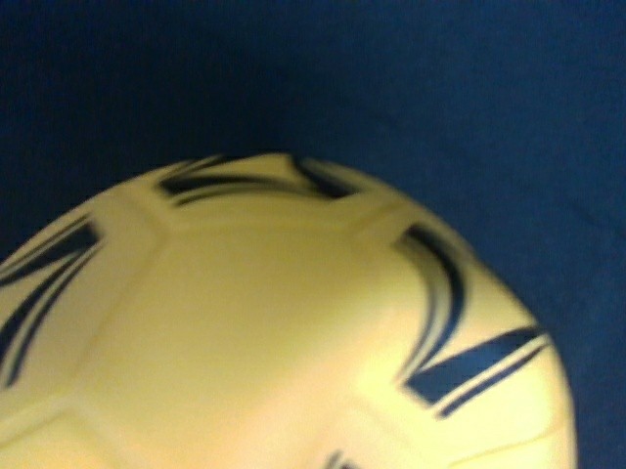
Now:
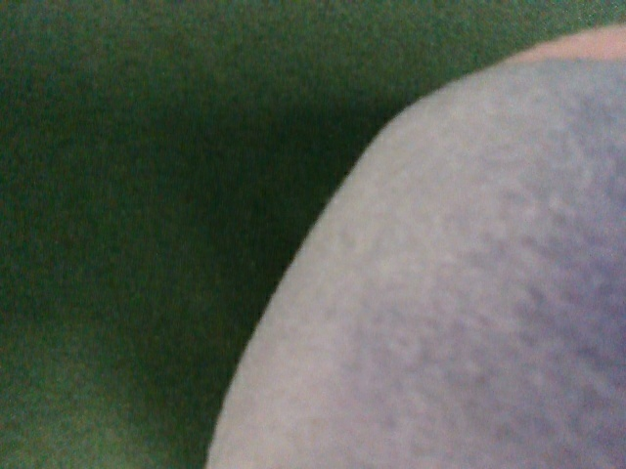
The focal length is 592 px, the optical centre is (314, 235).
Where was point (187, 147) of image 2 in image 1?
out of view
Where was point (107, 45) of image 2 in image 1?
out of view
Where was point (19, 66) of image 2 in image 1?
out of view
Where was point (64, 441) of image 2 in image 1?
out of view
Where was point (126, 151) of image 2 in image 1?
out of view
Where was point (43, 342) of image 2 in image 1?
out of view
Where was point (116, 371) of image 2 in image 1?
out of view
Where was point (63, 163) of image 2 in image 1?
out of view
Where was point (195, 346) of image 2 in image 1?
out of view
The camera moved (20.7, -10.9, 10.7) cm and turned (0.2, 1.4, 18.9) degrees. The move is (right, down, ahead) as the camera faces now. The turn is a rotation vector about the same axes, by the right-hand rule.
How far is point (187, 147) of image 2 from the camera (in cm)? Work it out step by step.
Match in image 1: out of view, so can't triangulate
Depth ≈ 12.8 cm
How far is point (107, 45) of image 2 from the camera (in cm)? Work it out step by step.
Match in image 1: out of view, so can't triangulate
Depth ≈ 12.8 cm
